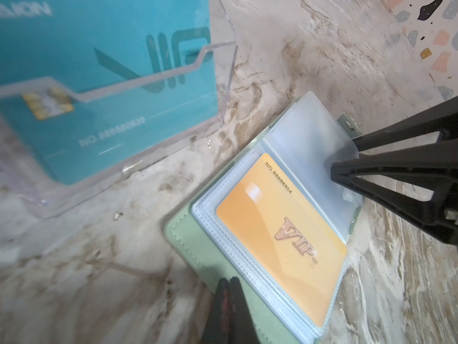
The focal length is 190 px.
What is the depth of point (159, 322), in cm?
8.5
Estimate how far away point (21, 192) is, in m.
0.08
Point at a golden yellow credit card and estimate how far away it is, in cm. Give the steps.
Position in the image: (265, 211)
Edge pixels: (239, 181), (335, 287)
Span in the image = √((335 - 239)² + (287 - 181)²) = 143 px
Real span ≈ 8.6 cm
Distance = focal length · real span / span in the image = 190 · 8.6 / 143 = 11.4 cm
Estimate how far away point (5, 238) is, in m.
0.07
